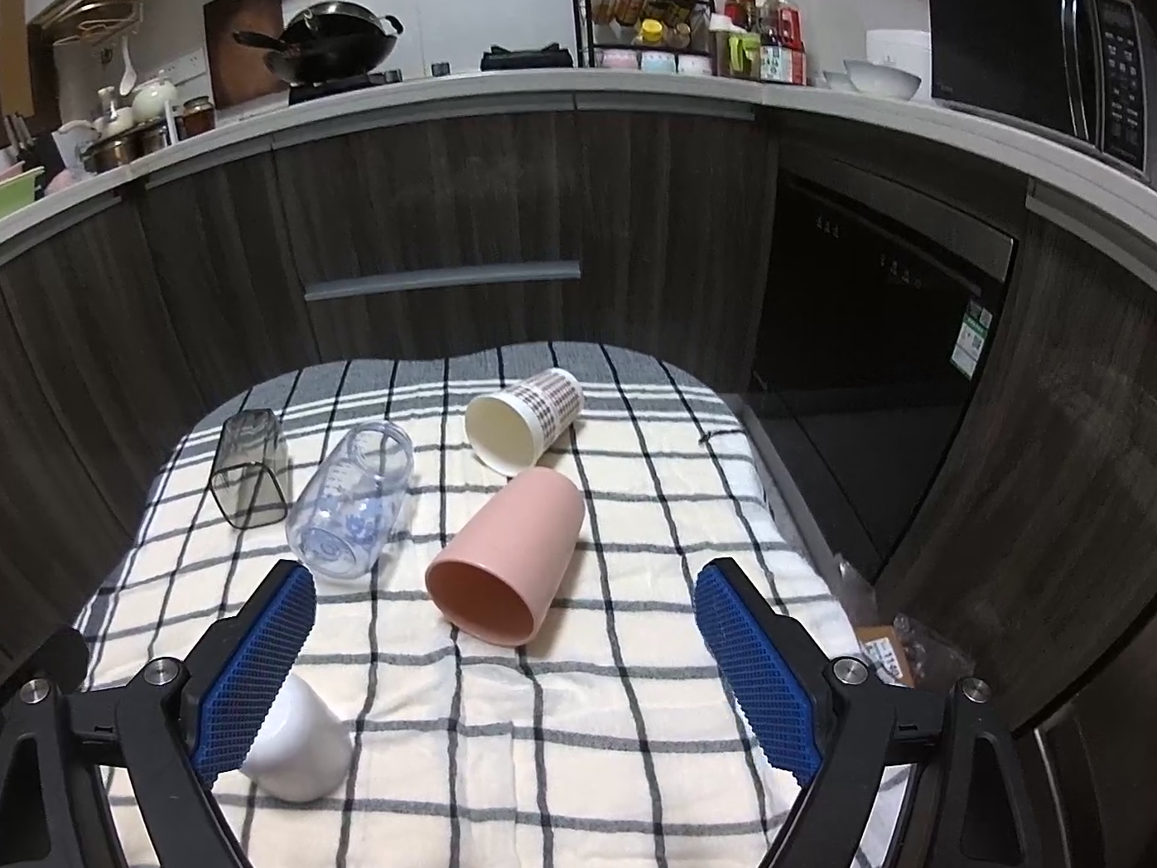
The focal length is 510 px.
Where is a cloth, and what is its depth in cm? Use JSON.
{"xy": [586, 776], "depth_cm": 22.6}
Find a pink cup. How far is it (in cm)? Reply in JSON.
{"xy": [498, 556], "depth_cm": 27.3}
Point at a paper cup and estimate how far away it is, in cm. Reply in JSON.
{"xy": [518, 421], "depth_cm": 40.1}
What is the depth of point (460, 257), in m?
0.994
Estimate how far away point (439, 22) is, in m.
1.113
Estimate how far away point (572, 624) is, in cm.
31.0
